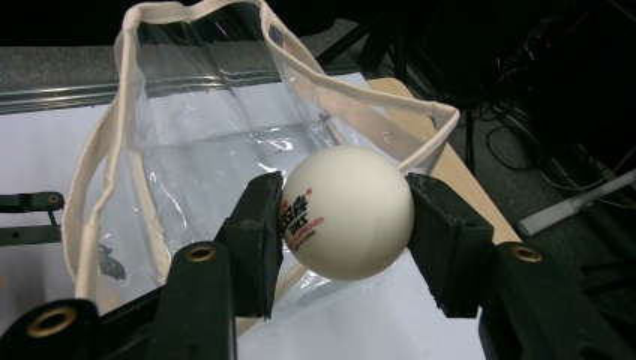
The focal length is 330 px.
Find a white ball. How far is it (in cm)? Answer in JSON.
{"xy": [345, 212], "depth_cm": 8.3}
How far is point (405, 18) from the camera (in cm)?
128.2
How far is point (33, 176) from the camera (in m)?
0.306
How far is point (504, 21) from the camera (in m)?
1.239
